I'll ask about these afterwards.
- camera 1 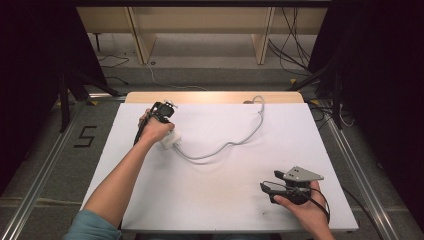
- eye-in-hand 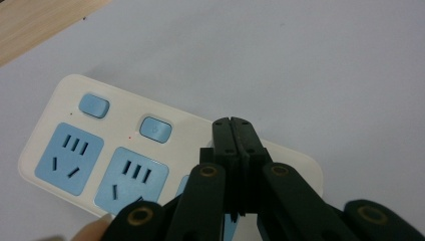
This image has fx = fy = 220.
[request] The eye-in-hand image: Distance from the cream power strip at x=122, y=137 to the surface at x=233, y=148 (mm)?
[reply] 73 mm
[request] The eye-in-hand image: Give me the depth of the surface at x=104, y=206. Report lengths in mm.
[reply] 116 mm
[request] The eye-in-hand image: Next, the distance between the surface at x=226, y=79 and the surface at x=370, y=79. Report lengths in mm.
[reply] 97 mm
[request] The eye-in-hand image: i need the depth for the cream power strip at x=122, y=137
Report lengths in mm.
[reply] 124 mm
